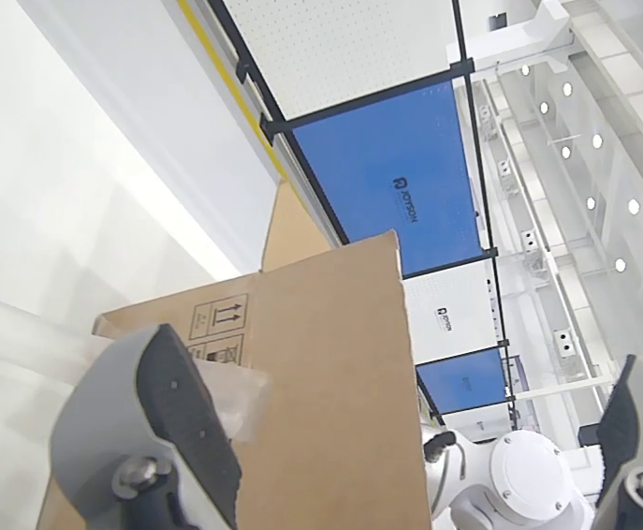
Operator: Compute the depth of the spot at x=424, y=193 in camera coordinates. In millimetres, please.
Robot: 2900mm
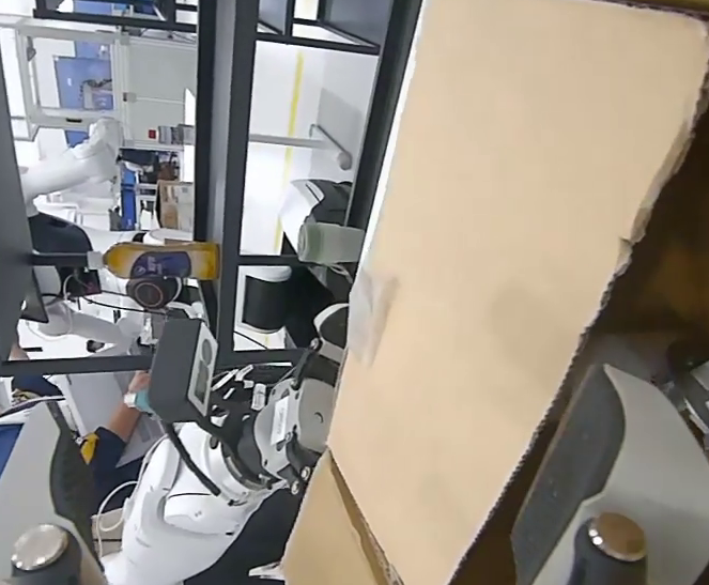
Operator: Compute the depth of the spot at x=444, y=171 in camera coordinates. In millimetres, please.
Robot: 182mm
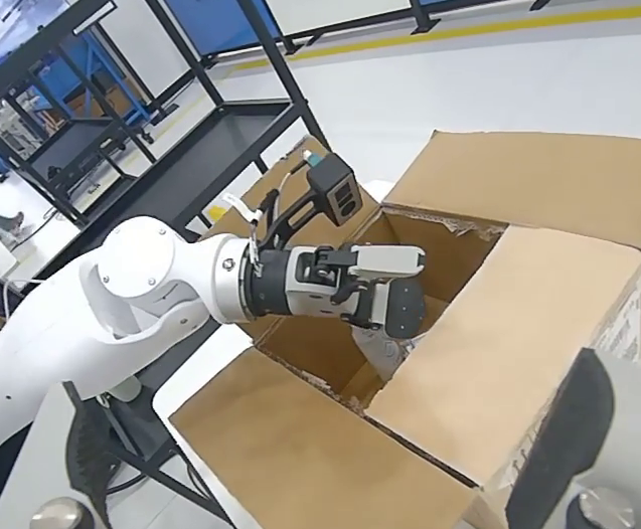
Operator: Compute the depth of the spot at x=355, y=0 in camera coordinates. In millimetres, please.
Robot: 3248mm
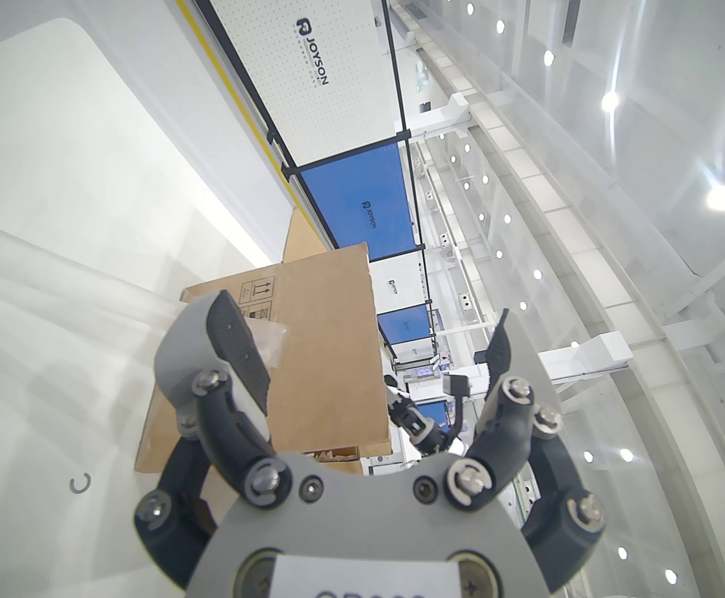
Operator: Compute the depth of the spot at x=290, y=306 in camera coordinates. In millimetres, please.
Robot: 320mm
